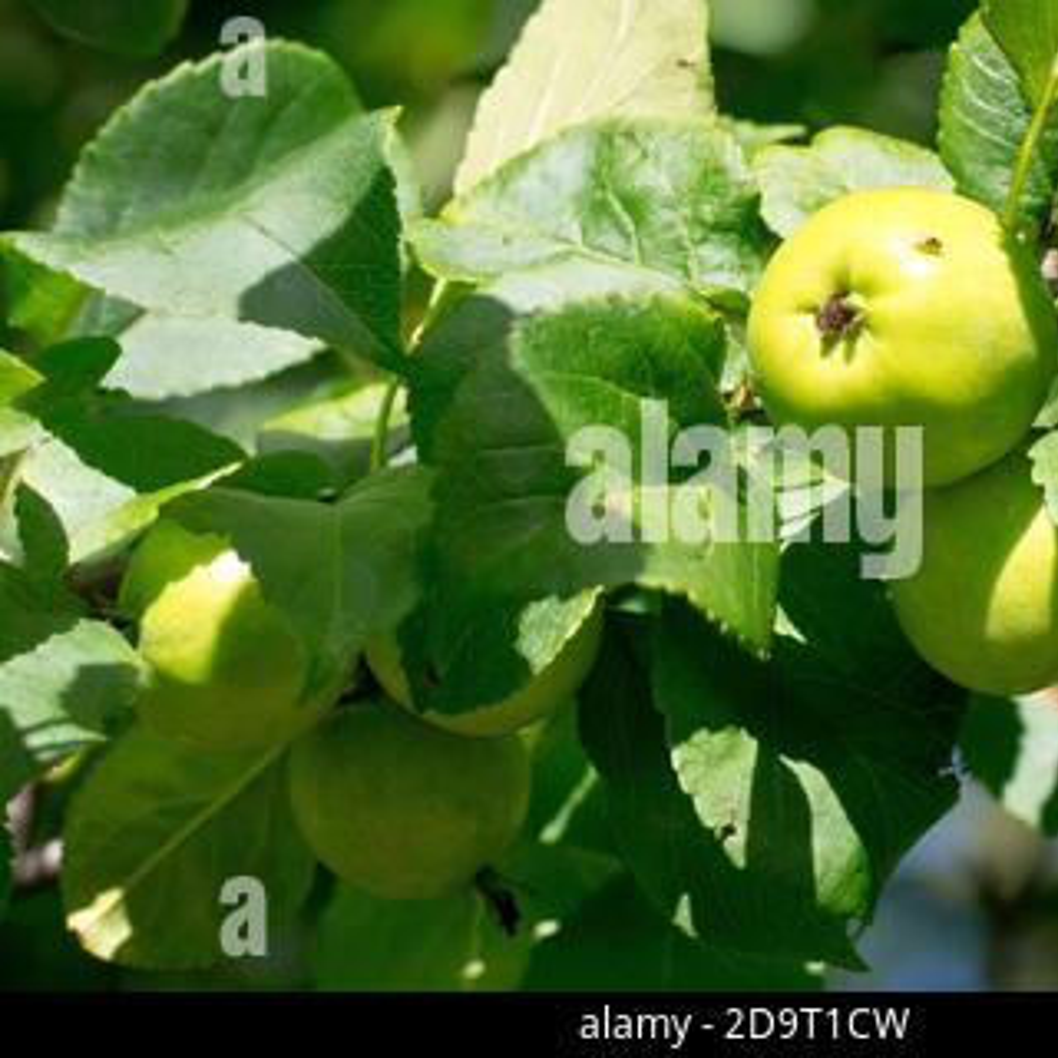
Operator: Would you mind estimating how wide the green apple at (x=907, y=325) is? Answer in inches. No need to be exact.
Robot: About 2 inches, judging by the image.
Operator: Test: the green leaf at (x=775, y=765) width greater than 6 inches?
Robot: no
